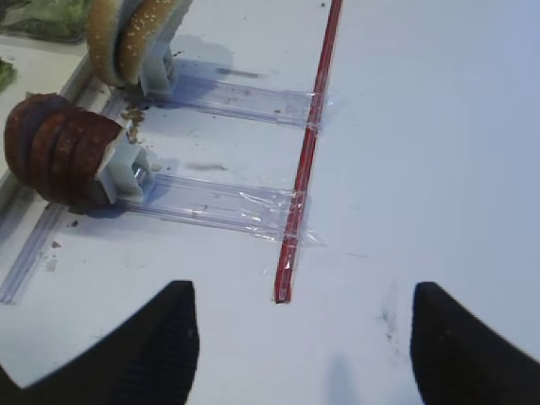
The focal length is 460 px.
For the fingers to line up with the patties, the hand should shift 14.7 centimetres left.
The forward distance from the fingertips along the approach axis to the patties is 17.5 centimetres.
